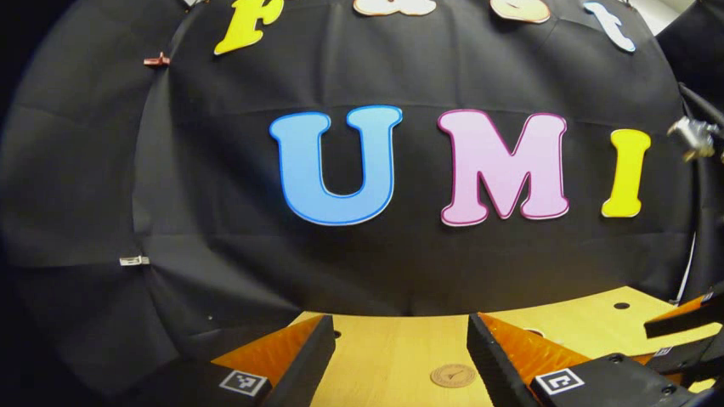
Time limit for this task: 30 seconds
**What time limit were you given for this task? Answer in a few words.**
30 seconds

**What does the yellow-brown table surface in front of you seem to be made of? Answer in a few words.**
Wood or wood laminate

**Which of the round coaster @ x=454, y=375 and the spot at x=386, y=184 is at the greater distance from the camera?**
spot at x=386, y=184

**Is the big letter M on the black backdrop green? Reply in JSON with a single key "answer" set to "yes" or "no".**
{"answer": "no"}

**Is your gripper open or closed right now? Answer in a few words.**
It is open

